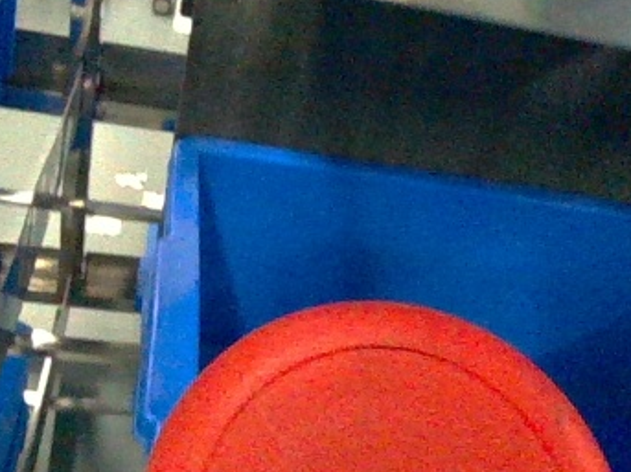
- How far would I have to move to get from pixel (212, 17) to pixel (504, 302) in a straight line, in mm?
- 299 millimetres
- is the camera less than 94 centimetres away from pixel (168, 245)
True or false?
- true
